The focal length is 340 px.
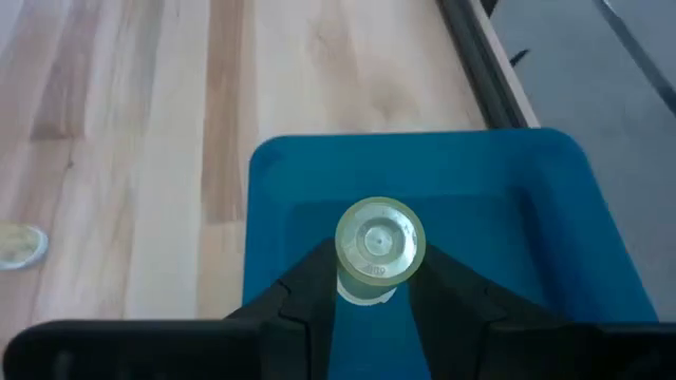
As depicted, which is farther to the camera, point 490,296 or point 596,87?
point 596,87

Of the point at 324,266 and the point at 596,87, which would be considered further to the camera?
the point at 596,87

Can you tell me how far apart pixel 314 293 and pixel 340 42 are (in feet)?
0.957

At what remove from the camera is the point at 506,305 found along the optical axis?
2.52 inches

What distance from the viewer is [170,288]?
21.5 centimetres

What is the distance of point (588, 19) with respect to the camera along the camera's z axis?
1.602m

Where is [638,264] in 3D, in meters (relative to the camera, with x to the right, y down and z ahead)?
(0.961, 0.234, 1.090)

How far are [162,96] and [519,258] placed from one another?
29.7cm

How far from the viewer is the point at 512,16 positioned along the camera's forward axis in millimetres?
1585

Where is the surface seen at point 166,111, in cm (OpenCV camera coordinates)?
(-13.9, -6.5, 27.4)

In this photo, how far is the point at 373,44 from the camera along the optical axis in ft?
1.032

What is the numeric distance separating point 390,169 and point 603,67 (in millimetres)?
1760

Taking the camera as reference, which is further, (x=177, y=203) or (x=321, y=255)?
(x=177, y=203)

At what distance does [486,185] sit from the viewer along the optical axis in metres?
0.241

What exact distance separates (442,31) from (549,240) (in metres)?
0.217

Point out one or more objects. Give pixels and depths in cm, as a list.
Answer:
- bright-blue basket (507, 211): 24.2 cm
- pale yellow pill bottle (377, 245): 8.6 cm

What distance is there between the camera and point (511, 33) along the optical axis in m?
1.534

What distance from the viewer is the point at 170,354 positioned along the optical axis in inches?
1.42
